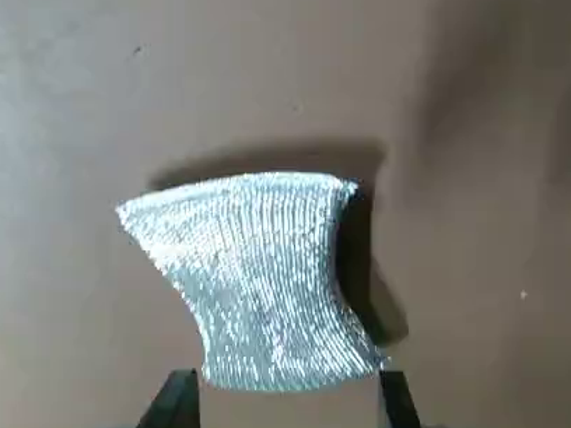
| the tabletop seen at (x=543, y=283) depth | 24.1 cm |
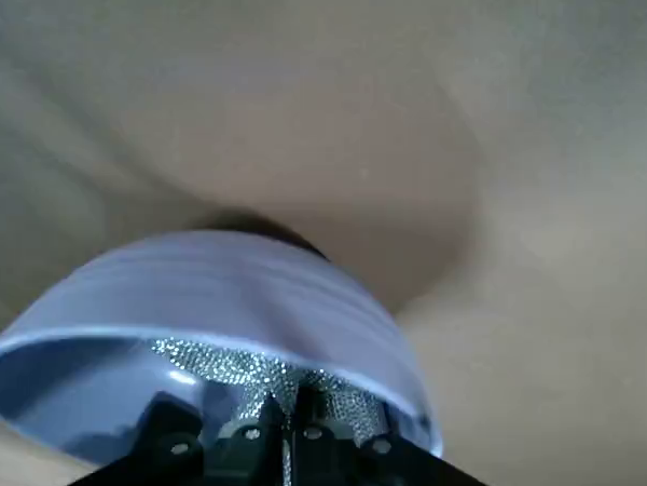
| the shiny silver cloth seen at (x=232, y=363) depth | 14.7 cm |
